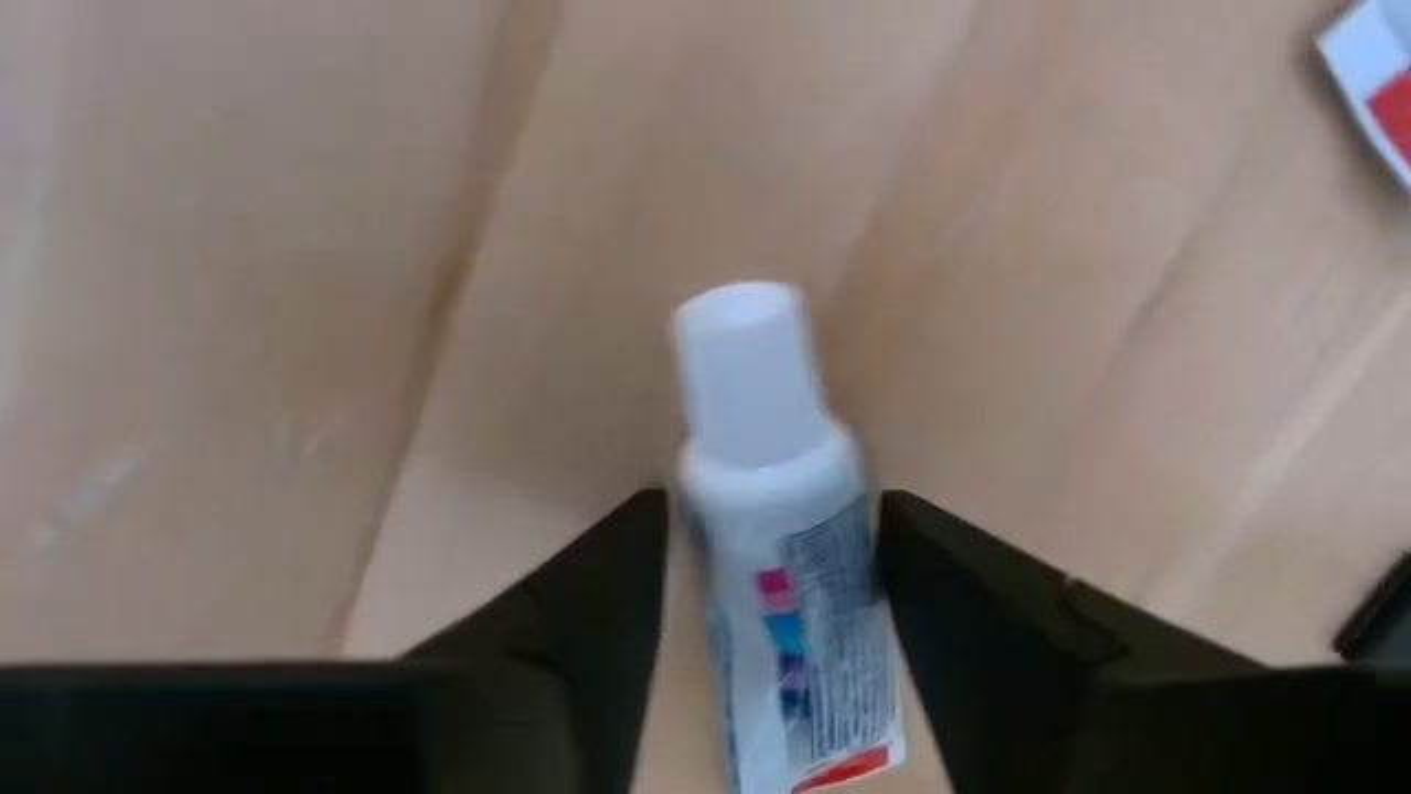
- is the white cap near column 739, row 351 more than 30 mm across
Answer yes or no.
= No
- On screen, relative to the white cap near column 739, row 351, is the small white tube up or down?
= down
